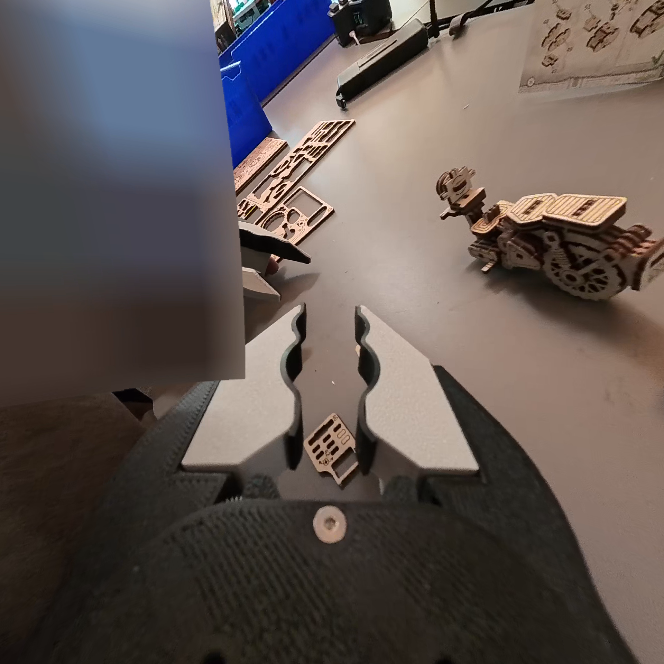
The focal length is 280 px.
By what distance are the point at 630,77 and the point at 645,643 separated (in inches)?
11.84

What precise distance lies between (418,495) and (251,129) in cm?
62.9

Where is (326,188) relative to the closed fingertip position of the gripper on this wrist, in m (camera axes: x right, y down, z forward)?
(-0.006, -0.152, 0.171)

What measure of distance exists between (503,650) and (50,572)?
0.243m

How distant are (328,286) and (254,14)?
15.768ft

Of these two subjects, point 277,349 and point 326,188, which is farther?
point 326,188

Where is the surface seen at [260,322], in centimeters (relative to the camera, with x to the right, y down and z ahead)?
(-6.7, -0.9, 26.1)

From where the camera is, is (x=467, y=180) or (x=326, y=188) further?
(x=326, y=188)

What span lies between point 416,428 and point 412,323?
11.8cm

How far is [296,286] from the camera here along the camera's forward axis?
0.856ft

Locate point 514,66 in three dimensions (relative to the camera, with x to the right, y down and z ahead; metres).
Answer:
(0.172, -0.250, 0.263)

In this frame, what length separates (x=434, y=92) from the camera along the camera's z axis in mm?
312

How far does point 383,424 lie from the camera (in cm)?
7.3

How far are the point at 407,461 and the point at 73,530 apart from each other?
0.776ft

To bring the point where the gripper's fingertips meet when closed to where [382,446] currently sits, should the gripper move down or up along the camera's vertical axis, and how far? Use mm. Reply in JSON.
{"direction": "down", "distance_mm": 43}

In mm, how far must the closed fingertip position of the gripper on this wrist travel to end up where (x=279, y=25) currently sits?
837

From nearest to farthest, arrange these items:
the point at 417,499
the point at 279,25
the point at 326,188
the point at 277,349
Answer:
the point at 417,499 < the point at 277,349 < the point at 326,188 < the point at 279,25

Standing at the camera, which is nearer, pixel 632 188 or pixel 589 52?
pixel 632 188

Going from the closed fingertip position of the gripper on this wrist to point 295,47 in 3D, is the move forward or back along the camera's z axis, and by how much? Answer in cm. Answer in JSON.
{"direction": "forward", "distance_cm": 51.5}

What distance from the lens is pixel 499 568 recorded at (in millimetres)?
45

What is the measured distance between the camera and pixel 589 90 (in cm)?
20.4

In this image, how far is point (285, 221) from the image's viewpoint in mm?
326

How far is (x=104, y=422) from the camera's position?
228 millimetres

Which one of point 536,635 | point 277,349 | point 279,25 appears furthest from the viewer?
point 279,25

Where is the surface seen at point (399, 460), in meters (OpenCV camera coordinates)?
(0.016, 0.030, 0.066)

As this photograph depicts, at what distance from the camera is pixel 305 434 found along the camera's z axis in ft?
0.589

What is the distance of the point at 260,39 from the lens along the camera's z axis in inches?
24.67
